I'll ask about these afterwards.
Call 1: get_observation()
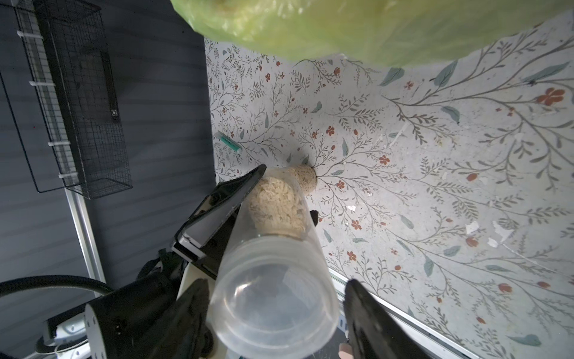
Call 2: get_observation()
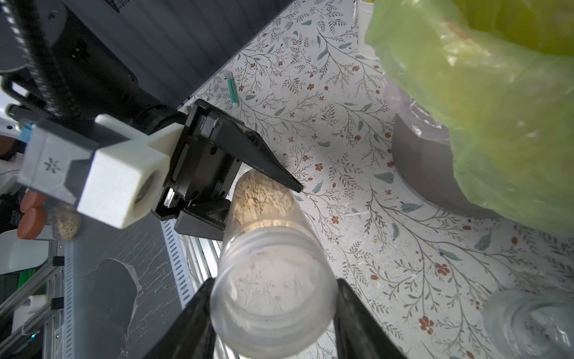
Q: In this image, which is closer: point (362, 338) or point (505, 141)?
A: point (362, 338)
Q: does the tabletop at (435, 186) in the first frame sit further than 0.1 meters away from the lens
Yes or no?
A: yes
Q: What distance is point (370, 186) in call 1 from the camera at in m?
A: 0.340 meters
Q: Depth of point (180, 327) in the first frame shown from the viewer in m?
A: 0.071 meters
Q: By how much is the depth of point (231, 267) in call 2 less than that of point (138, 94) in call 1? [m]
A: 0.497 meters
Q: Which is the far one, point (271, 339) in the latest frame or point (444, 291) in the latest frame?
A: point (444, 291) in the latest frame
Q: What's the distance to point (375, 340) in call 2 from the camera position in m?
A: 0.061 meters
